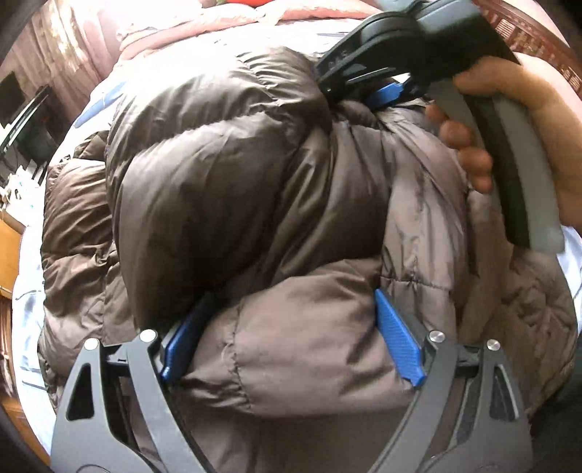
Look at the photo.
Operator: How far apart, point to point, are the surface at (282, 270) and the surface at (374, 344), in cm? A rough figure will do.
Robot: 5 centimeters
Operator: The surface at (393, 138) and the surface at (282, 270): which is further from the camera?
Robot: the surface at (393, 138)
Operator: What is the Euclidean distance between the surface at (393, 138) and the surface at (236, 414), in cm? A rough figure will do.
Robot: 15 centimeters
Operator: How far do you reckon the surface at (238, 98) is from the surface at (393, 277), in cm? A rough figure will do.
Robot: 11 centimeters
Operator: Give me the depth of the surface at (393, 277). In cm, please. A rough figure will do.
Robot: 10 centimeters
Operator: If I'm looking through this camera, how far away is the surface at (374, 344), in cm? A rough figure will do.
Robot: 8 centimeters
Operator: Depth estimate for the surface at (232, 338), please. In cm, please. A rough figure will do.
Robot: 7 centimeters
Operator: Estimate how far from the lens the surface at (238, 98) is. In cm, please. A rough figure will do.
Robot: 8 centimeters
